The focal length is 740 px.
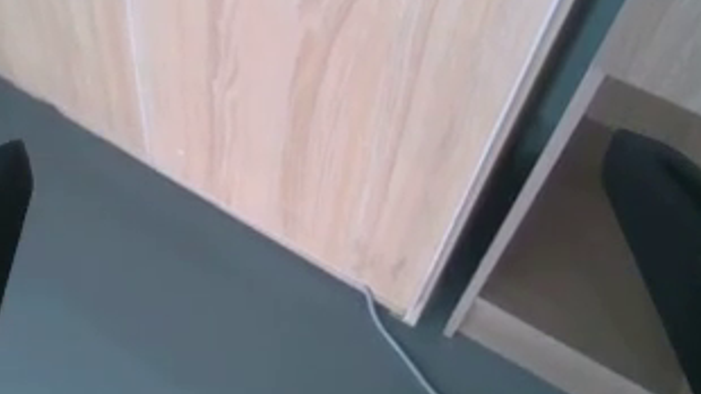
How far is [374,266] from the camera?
1.013 m

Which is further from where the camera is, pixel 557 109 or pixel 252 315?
pixel 252 315

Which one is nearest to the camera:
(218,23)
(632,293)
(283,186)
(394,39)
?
(394,39)

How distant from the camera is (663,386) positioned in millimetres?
1006

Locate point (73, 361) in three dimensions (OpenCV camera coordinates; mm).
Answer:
(-395, 236, 1037)

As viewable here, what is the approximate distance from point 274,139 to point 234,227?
327mm

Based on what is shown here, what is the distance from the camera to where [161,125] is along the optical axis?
101.2 centimetres

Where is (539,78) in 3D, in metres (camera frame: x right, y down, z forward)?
(0.163, -0.104, 0.696)

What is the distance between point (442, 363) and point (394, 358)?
0.069m

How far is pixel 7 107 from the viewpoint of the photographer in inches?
50.52

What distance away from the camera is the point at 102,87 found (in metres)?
1.011

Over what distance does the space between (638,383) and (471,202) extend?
14.18 inches

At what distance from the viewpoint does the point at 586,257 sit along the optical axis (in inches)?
43.15

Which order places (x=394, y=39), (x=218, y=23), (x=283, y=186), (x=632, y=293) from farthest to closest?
(x=632, y=293) → (x=283, y=186) → (x=218, y=23) → (x=394, y=39)

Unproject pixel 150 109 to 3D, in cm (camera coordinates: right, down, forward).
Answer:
(-27.2, -11.7, 100.0)

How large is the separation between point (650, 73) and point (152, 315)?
752 millimetres

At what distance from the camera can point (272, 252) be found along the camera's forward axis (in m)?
1.188

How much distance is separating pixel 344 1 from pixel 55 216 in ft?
2.267

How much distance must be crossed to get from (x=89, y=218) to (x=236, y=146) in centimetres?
36.2

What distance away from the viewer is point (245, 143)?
0.947 metres

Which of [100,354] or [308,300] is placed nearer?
[100,354]

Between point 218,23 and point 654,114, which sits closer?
point 218,23

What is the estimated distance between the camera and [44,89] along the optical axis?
109.9 cm
